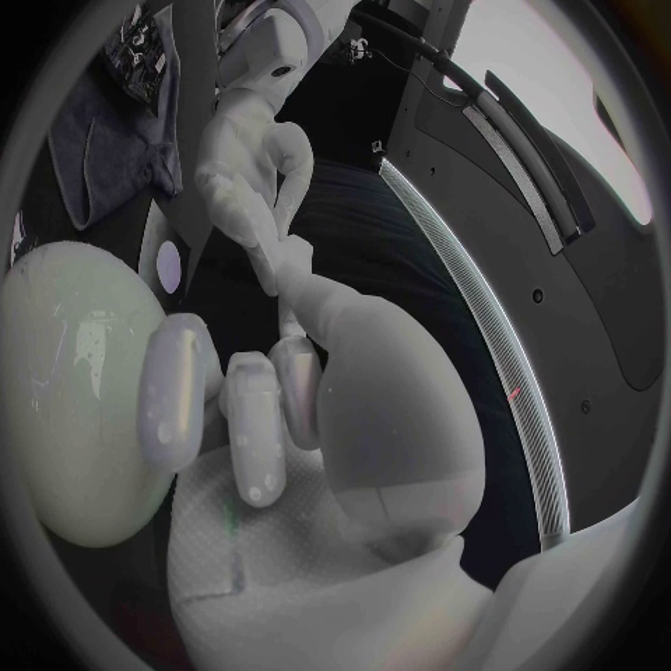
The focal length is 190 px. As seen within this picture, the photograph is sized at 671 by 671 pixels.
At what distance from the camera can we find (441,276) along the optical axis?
1.373 metres

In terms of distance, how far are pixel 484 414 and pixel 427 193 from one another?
167.2 cm

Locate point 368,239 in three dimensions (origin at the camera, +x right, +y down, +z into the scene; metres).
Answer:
(0.272, -0.552, 1.284)

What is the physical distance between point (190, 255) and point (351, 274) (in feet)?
2.751

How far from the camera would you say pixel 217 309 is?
2.293 feet

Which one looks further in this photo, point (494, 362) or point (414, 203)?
point (414, 203)

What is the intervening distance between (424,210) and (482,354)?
1.225m

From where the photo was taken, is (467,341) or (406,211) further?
(406,211)

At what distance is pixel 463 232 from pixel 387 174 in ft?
4.305

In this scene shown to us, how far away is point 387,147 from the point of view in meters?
1.994

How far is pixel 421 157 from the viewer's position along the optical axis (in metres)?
1.527

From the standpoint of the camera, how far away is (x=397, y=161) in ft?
6.153

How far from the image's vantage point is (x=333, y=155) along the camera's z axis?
1939mm

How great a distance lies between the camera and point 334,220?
128.9cm

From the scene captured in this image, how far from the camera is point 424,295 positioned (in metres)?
1.186

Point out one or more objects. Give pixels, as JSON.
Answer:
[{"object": "balloon", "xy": [73, 408]}]

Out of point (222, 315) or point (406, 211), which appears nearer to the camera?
point (222, 315)

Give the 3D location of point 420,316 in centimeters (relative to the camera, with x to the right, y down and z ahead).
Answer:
(54.5, -8.9, 107.5)
